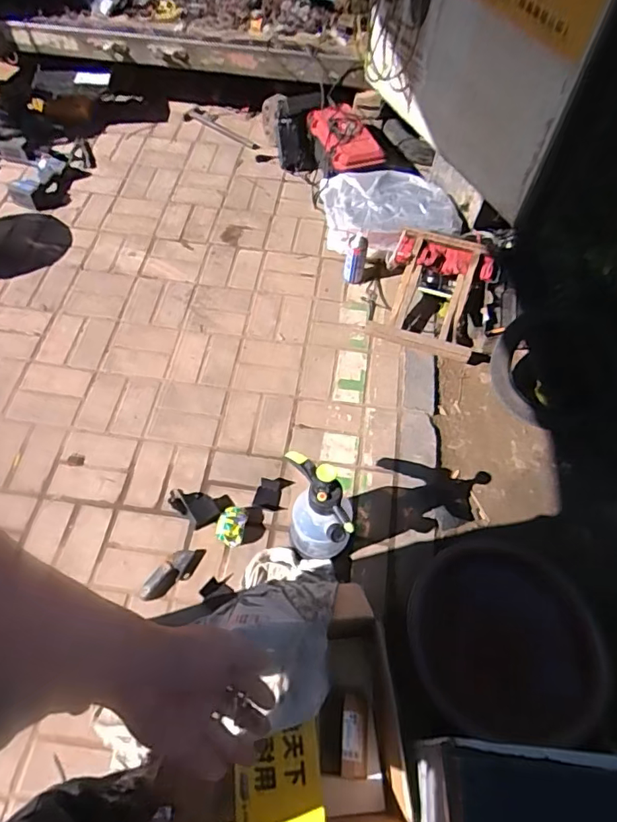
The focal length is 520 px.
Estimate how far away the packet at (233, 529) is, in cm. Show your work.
Edges: (231, 506), (231, 548)
True span ≈ 10.2 cm
Span in pixels = 548 - 506 = 42 px
Depth = focal length · true span / span in pixels = 520 · 10.2 / 42 = 126.3 cm
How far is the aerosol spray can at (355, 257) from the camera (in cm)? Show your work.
Edges: (359, 235), (352, 284)
True span ≈ 16.9 cm
Span in pixels = √((359 - 352)² + (284 - 235)²) = 49 px
Depth = focal length · true span / span in pixels = 520 · 16.9 / 49 = 179.3 cm
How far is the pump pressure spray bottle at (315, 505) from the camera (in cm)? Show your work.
Edges: (300, 453), (307, 559)
True span ≈ 23.8 cm
Span in pixels = √((307 - 300)² + (559 - 453)²) = 106 px
Depth = focal length · true span / span in pixels = 520 · 23.8 / 106 = 116.8 cm
